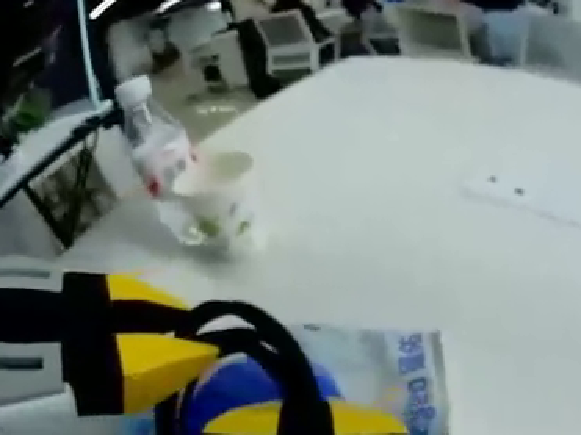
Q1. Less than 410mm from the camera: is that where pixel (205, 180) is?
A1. Yes

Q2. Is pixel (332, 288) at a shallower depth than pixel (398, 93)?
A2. Yes

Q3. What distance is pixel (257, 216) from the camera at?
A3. About 290mm

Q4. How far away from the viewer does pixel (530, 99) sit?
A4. About 478mm

